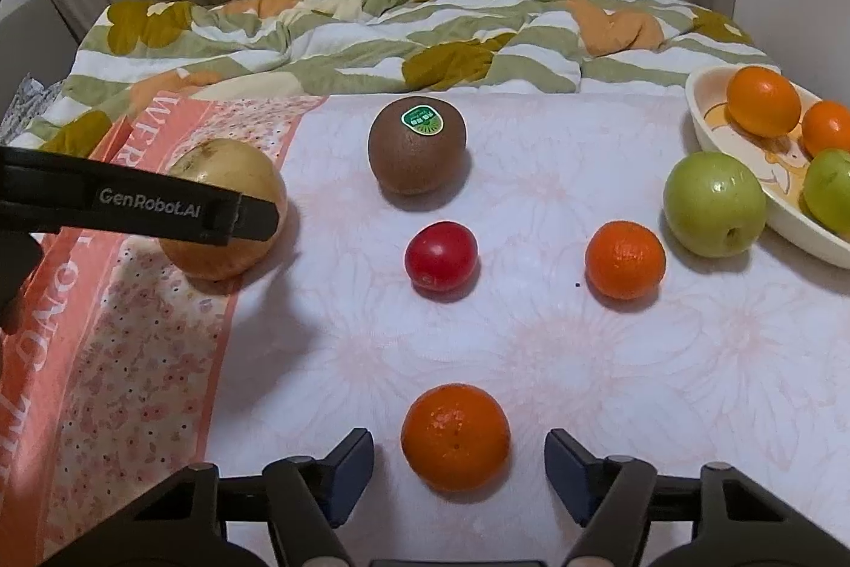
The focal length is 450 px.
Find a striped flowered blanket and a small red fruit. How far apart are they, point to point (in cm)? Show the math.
Striped flowered blanket: at (384, 25), depth ≈ 73.9 cm
Small red fruit: at (441, 254), depth ≈ 18.8 cm
Offset across the image ≈ 58.8 cm
Depth offset = 73.9 - 18.8 = 55.1 cm
Total distance = √(offset across the image² + depth offset²) = √(58.8² + 55.1²) = 80.6 cm
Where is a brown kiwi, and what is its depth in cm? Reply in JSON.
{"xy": [407, 162], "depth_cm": 21.0}
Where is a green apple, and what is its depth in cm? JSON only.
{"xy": [714, 197], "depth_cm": 17.7}
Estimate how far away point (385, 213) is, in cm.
23.0
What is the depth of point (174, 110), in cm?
31.7
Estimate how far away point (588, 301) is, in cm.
19.8
